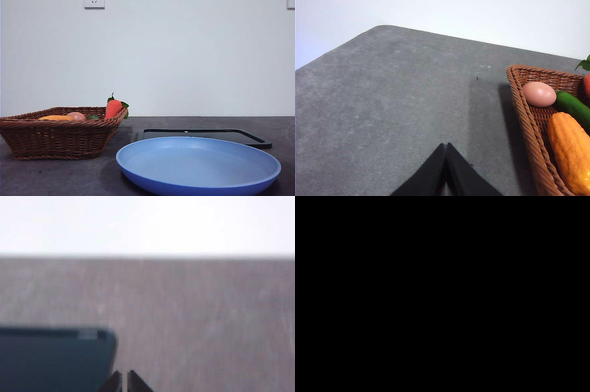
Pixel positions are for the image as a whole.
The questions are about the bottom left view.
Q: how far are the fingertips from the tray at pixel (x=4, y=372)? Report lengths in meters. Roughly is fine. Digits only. 0.28
